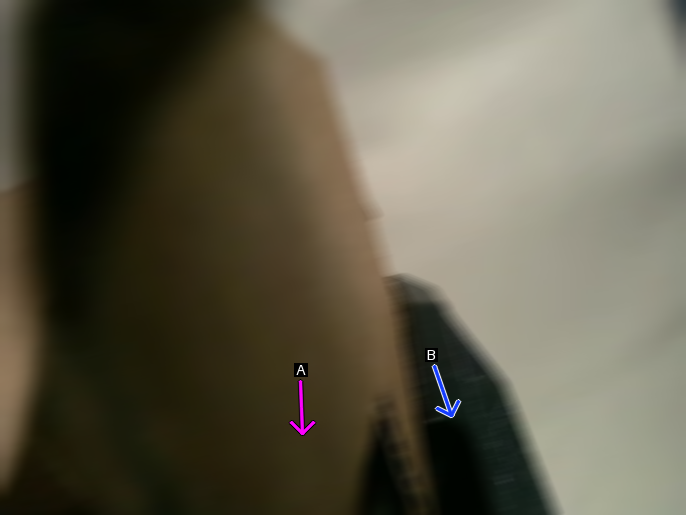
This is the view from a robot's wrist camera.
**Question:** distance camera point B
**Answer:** 60 mm

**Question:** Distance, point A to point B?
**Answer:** 39 mm

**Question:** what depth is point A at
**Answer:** 88 mm

